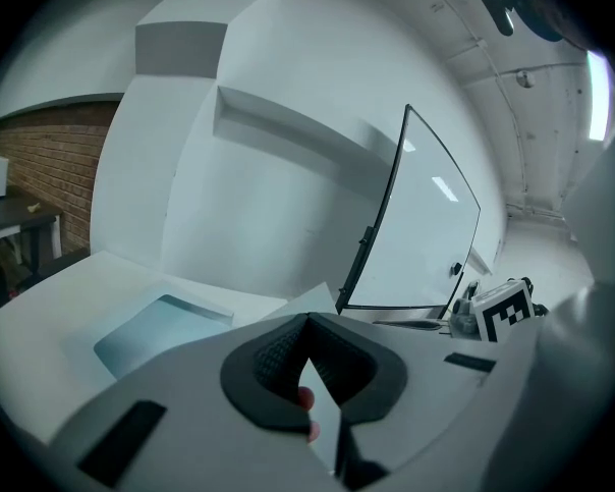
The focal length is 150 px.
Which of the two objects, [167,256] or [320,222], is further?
[320,222]

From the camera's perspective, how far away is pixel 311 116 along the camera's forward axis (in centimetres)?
48.4

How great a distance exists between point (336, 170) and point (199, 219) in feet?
2.33

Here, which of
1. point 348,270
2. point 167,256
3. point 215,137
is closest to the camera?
point 167,256

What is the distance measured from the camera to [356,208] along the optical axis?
0.83 metres

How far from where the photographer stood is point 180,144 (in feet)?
1.16

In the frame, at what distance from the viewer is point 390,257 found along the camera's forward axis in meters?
0.59

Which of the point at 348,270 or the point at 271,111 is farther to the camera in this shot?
the point at 348,270

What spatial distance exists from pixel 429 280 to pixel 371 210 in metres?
0.55

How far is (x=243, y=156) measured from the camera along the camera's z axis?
58.9 centimetres

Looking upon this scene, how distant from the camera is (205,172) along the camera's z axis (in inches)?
21.84

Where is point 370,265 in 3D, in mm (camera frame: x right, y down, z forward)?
(240, 75, 565)

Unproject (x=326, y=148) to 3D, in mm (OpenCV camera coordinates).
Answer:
(97, -491, 688)

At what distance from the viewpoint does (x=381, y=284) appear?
0.62 m

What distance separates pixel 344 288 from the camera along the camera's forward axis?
1.863 ft

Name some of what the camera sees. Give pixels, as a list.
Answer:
- box (155, 329)

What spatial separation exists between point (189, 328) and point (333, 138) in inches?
33.63

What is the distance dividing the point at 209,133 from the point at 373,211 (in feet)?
3.05
